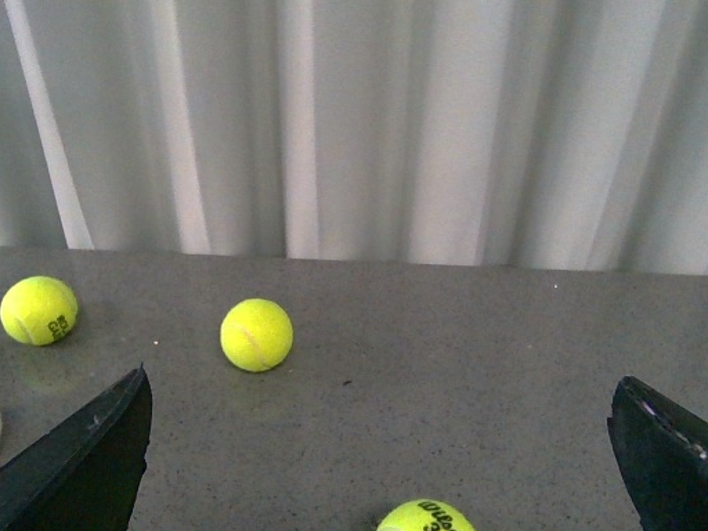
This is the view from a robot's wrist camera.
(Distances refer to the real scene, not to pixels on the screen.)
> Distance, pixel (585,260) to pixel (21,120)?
0.731 m
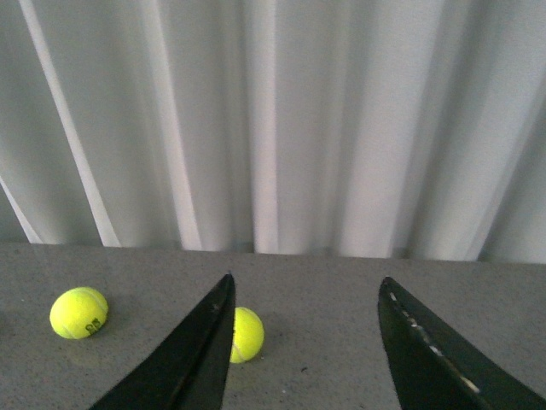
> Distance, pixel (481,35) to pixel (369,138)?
0.192 m
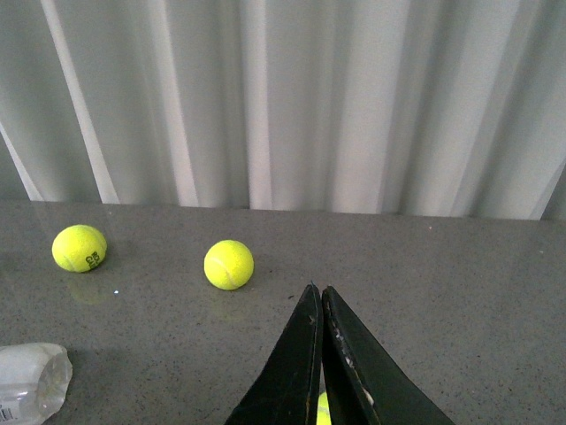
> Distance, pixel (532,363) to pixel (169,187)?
0.642 m
